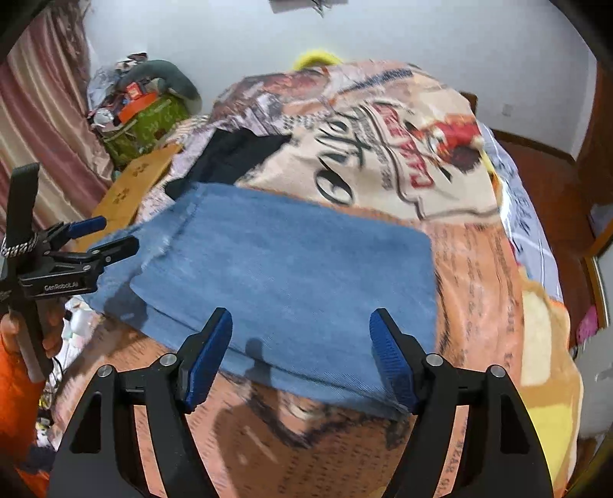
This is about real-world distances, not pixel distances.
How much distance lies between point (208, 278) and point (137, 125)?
5.030ft

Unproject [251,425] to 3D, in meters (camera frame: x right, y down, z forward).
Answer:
(-0.031, 0.109, 0.120)

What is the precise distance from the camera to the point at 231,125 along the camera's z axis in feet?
1.90

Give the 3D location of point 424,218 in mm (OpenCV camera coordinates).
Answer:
(166, -47, 282)

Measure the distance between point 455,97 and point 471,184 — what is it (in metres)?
0.24

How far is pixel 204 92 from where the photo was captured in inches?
50.71

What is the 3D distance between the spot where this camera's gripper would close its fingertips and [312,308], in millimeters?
49

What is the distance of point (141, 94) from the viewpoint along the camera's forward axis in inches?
39.19

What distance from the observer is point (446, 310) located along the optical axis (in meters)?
0.20

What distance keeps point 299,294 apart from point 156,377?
0.14 meters

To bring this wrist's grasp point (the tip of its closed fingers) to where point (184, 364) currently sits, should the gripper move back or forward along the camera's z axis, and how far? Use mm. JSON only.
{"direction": "back", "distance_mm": 60}

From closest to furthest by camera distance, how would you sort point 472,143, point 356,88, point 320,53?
point 472,143, point 356,88, point 320,53

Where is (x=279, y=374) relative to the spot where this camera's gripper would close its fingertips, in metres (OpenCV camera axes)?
(-0.015, 0.044, 0.015)

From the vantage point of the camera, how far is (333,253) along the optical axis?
0.21 meters

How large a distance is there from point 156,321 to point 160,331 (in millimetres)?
12

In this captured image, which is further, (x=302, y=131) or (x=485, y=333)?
(x=302, y=131)

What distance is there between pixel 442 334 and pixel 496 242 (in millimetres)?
165

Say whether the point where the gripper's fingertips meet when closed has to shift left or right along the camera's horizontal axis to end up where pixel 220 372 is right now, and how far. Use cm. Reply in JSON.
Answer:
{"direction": "left", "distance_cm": 5.8}

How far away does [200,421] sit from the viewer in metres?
0.12

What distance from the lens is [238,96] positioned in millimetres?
592

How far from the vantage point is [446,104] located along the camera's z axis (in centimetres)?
35.2

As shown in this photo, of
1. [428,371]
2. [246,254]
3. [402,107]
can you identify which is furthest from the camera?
[402,107]

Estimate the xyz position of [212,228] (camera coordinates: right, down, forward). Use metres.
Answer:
(-0.089, -0.027, 0.230)

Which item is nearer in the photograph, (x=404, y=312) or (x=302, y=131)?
(x=404, y=312)

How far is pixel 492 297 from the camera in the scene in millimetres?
192

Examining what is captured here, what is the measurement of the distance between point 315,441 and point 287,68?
1596 mm

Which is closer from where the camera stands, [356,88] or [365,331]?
[365,331]
